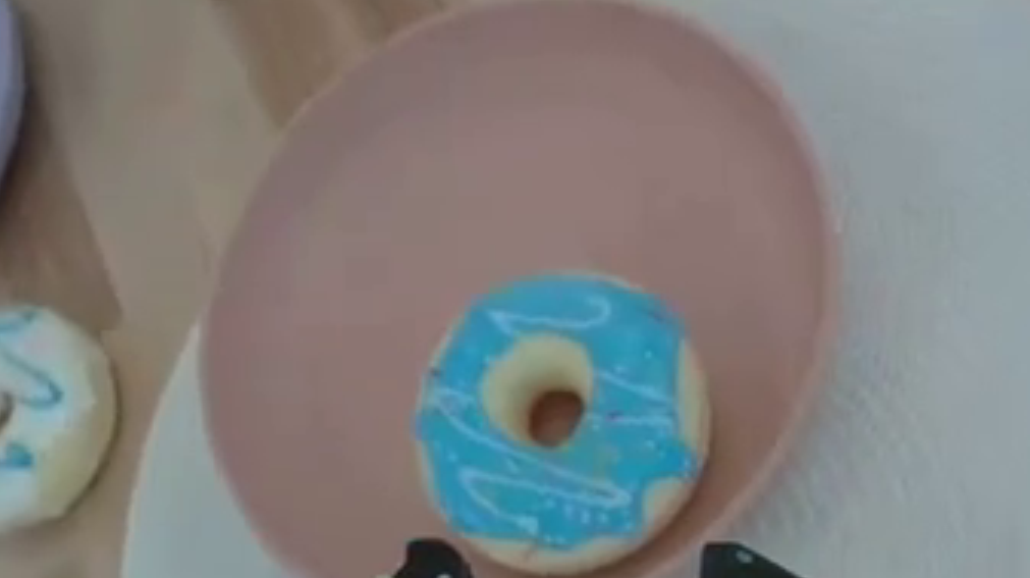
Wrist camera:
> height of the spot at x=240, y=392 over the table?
2 cm
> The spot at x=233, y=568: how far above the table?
0 cm
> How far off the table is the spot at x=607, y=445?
4 cm
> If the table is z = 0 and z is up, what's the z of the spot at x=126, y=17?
0 cm
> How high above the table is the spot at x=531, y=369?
3 cm
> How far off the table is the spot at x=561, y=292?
4 cm
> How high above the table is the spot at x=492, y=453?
4 cm
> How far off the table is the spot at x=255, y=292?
2 cm
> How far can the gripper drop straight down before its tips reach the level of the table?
17 cm
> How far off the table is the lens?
27 cm
